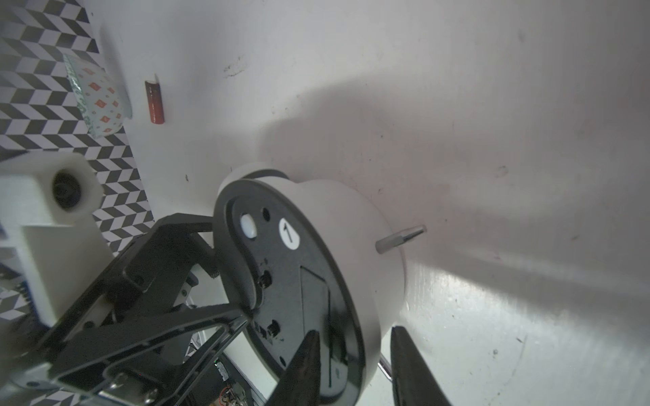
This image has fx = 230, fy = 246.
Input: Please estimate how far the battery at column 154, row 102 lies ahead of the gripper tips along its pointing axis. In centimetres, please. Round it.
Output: 26 cm or so.
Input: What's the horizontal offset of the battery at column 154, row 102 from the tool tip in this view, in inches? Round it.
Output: About 10 in left.
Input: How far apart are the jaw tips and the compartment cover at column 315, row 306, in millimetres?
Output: It measures 17 mm.
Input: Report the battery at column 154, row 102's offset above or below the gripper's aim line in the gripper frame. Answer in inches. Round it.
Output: Shift 3 in up.
